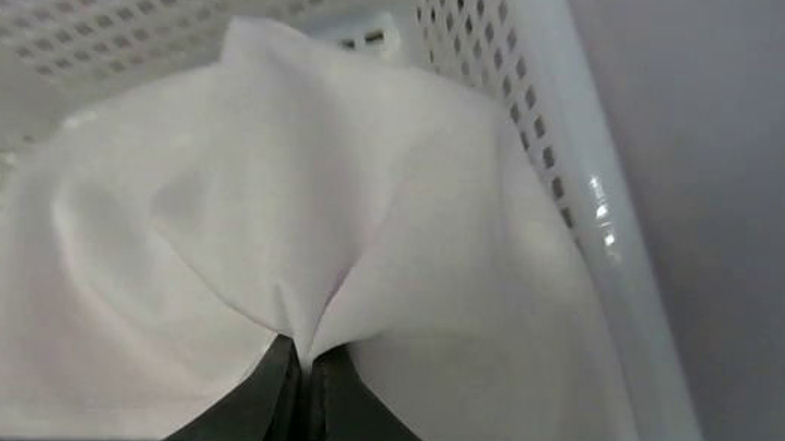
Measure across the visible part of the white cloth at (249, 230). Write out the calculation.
True span ≈ 19.4 cm
Endpoints: (1, 225), (568, 237)
Apparent span = √((568 - 1)² + (237 - 225)²) = 567 px
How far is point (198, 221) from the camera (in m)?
0.180
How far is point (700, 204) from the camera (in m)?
0.226
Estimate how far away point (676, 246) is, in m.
0.228
